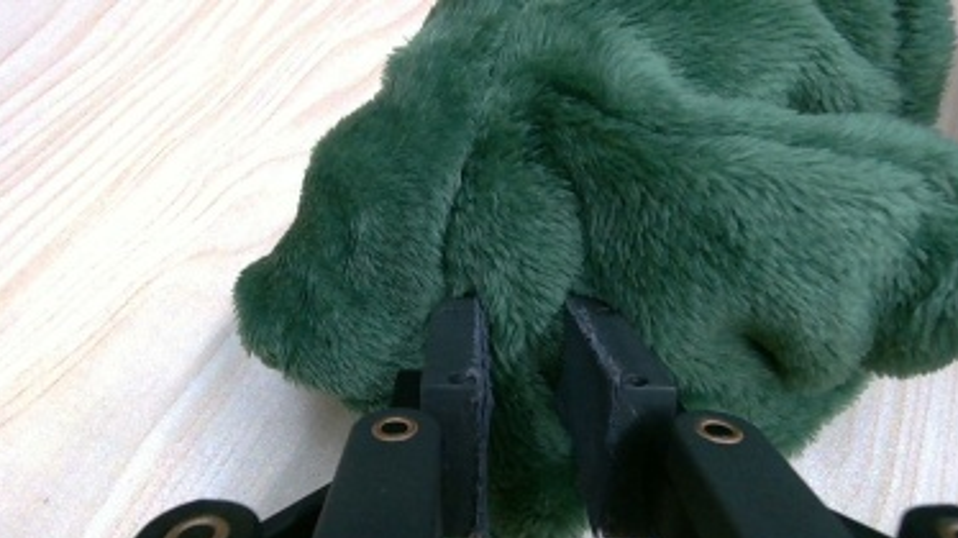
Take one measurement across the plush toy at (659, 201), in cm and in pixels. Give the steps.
Physical size ≈ 12.1 cm
Opposite edges: (328, 391), (951, 36)
Size in pixels = √((951 - 328)² + (391 - 36)²) = 717 px
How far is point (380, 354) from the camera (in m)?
0.094
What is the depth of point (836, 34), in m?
0.108
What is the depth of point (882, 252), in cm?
7.7
